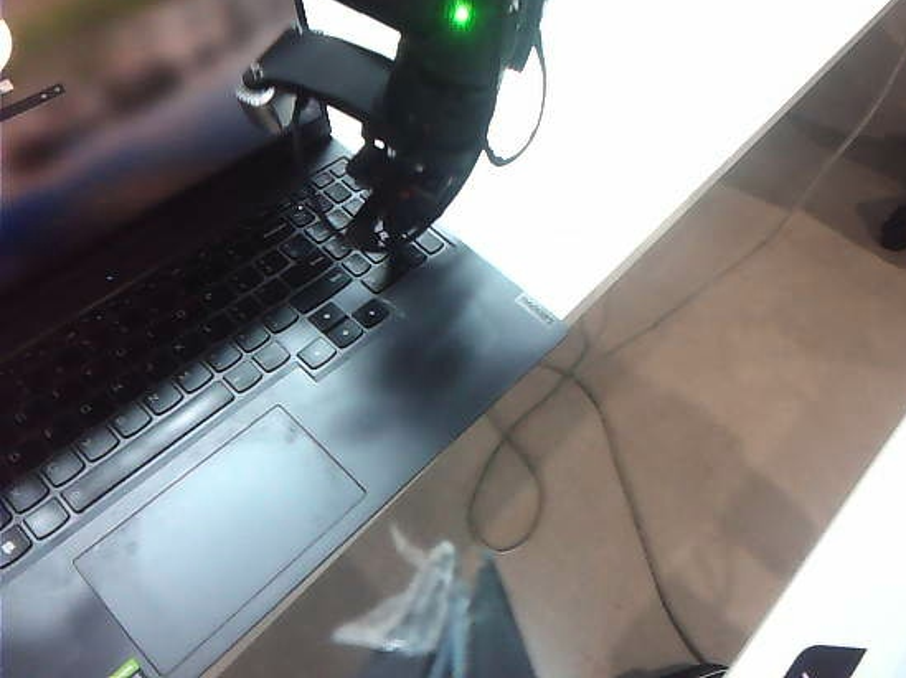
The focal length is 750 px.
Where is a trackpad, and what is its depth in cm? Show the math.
Pixel: (185, 563)
Opposite edges: (178, 481), (264, 585)
Apparent size = sqrt((264 - 178)**2 + (585 - 481)**2) = 135 px
Actual size ~ 7.2 cm
Distance from the camera = focal length * actual size / apparent size = 750 * 7.2 / 135 = 40.0 cm
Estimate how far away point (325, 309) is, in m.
0.46
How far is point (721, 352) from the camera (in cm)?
140.9
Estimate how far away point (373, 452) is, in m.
0.41
